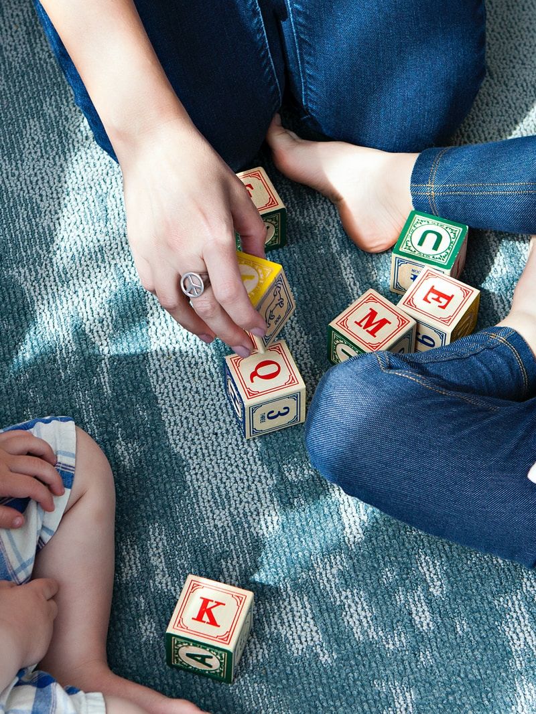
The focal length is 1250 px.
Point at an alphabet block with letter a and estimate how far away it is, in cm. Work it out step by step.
Position in the image: (209, 628)
Edge pixels: (199, 673), (220, 583)
Span in pixels = sqrt((220 - 199)**2 + (673 - 583)**2) = 92 px
Real span ~ 5.6 cm
Distance = focal length * real span / span in pixels = 1250 * 5.6 / 92 = 76.1 cm
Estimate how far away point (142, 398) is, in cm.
87.5
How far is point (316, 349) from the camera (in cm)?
89.5
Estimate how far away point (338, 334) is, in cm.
85.8
